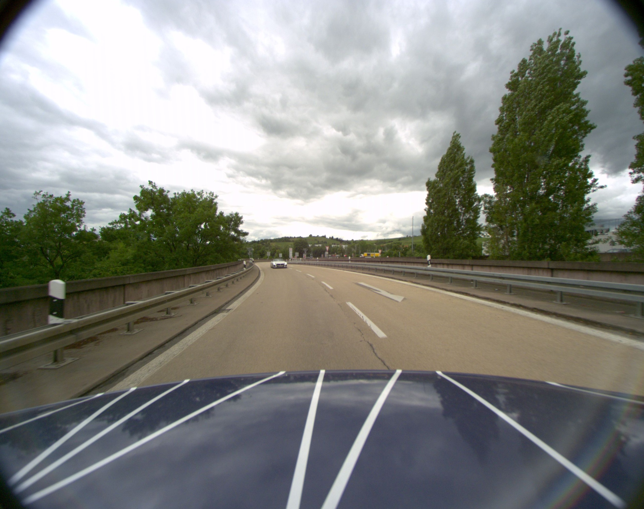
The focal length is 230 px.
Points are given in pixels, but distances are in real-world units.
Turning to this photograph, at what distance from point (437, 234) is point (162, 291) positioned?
24.6 m

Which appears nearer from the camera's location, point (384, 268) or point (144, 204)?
point (384, 268)

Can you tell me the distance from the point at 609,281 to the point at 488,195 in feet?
56.1

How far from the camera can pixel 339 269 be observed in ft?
79.1

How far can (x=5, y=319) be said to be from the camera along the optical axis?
11.1 feet

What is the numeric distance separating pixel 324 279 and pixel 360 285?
12.8ft

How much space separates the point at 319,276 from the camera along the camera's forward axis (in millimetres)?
17161

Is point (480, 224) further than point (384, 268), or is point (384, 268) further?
point (480, 224)

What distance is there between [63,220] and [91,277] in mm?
3707

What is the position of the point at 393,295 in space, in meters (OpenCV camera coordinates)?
(2.68, 1.47, 8.58)

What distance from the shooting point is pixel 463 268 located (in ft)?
33.1

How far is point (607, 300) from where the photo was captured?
4.44 m

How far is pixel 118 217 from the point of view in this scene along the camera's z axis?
19.8m

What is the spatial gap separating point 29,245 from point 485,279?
21.9 meters

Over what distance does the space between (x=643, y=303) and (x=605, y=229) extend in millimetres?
95299

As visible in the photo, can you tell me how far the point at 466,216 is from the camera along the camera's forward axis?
2566cm

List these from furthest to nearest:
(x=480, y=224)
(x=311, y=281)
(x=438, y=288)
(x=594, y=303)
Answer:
(x=480, y=224)
(x=311, y=281)
(x=438, y=288)
(x=594, y=303)

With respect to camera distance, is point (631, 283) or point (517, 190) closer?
point (631, 283)

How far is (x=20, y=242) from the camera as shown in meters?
13.1

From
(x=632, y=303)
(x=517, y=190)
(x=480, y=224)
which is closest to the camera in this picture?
(x=632, y=303)

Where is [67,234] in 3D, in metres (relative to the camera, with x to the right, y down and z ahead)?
(-15.78, -1.37, 13.97)

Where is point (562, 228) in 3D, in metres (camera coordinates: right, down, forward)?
(16.03, -1.91, 15.16)

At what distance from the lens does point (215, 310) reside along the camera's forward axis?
7095 millimetres
